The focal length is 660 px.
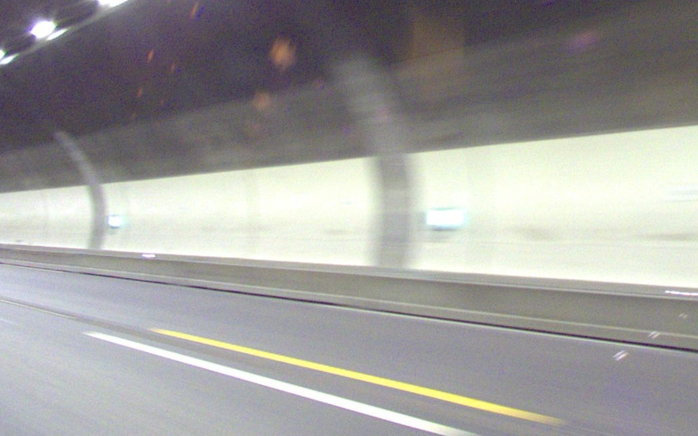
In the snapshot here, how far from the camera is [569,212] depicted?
45.0ft

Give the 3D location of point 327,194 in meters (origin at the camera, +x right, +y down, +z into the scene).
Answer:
(-0.59, -0.70, 20.23)

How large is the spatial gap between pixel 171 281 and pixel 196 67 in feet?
39.0

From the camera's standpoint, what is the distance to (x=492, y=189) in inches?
605

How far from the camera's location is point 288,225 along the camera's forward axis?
2165 cm

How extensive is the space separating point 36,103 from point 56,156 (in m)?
4.23

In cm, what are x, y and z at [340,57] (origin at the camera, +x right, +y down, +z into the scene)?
(-17, -401, 1729)

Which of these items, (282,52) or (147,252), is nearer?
(147,252)

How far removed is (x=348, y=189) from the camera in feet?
63.7

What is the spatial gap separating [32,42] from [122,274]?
1640 cm

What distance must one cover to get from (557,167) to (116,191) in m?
23.1

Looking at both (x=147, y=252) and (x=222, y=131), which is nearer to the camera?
(x=147, y=252)

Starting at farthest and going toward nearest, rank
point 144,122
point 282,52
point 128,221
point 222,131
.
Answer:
point 128,221, point 144,122, point 222,131, point 282,52

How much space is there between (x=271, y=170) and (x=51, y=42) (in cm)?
954

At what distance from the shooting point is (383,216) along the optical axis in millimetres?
18159

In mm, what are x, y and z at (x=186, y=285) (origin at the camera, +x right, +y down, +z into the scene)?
(-2514, 1033, 11001)

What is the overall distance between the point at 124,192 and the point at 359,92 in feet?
55.0

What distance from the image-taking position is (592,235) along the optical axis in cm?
1317

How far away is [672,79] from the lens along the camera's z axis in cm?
1157

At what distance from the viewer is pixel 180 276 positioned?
41.1ft

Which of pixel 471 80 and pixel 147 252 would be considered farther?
pixel 147 252

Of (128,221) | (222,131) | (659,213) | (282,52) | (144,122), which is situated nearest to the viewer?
(659,213)

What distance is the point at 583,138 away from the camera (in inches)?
526
